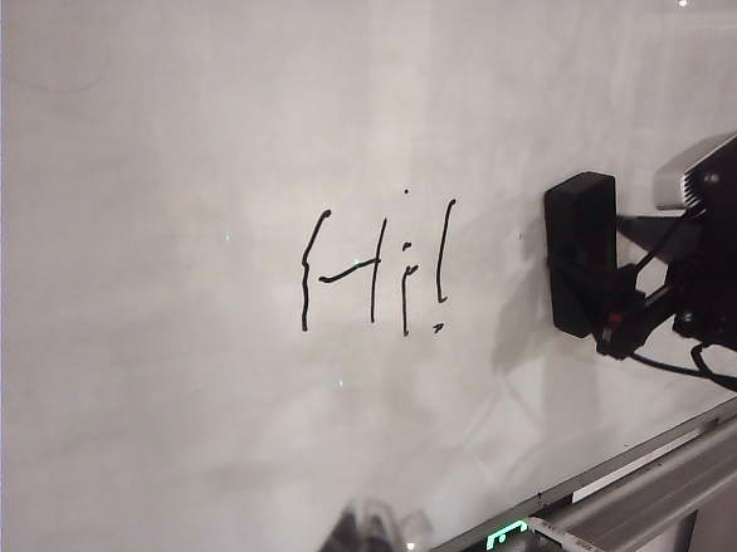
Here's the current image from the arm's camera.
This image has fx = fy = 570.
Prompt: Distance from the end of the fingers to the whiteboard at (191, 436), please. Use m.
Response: Approximately 0.260 meters.

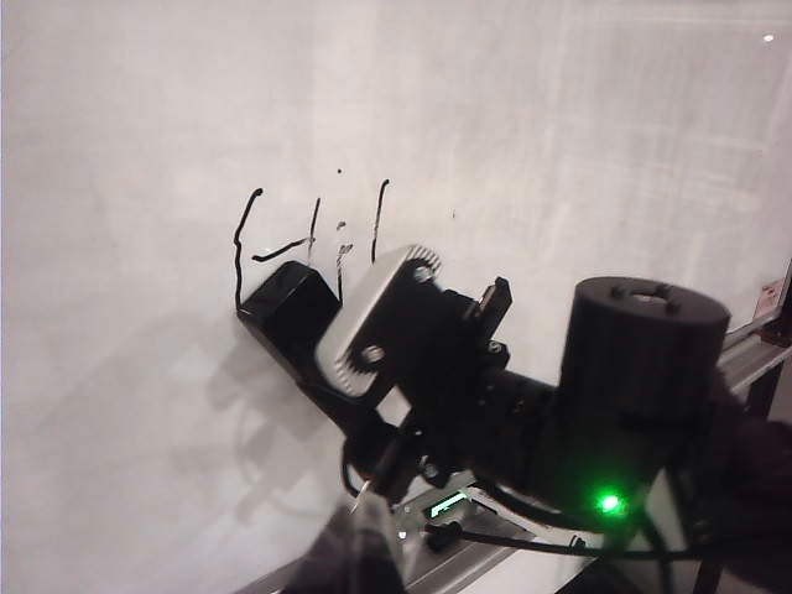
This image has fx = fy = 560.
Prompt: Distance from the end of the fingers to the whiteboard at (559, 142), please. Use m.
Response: Approximately 0.433 meters.

